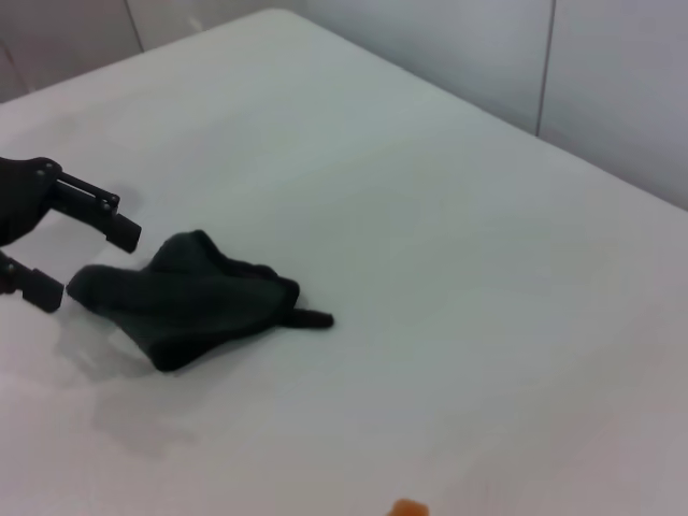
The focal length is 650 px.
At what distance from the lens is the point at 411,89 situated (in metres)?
0.63

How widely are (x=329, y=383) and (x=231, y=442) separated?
0.06m

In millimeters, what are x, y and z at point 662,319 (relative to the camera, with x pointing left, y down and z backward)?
(-189, 36, -399)

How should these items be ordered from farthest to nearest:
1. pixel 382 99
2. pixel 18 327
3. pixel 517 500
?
pixel 382 99, pixel 18 327, pixel 517 500

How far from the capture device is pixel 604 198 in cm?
48.5

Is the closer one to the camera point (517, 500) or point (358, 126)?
point (517, 500)

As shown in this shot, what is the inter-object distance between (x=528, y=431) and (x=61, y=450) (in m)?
0.26

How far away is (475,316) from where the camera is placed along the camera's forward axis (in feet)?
1.35

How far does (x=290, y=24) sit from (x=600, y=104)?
384 millimetres

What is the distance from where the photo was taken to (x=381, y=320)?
416 millimetres

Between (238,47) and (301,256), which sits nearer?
(301,256)

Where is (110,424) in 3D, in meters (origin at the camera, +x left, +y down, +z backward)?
(0.138, 0.094, -0.377)

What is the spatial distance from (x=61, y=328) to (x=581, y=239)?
0.36 m

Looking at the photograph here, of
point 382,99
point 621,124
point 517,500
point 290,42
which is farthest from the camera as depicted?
point 290,42

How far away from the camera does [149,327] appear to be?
40.1 centimetres

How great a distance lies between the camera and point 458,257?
45.2 centimetres

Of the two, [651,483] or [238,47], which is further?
[238,47]

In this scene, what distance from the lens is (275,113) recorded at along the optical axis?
24.34 inches

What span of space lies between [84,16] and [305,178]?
1.47m

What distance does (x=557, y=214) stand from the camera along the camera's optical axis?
0.48 m

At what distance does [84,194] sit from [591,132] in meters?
0.40

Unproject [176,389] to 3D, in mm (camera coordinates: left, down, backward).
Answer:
(104, 77, -390)

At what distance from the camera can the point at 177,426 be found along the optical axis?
1.217 ft
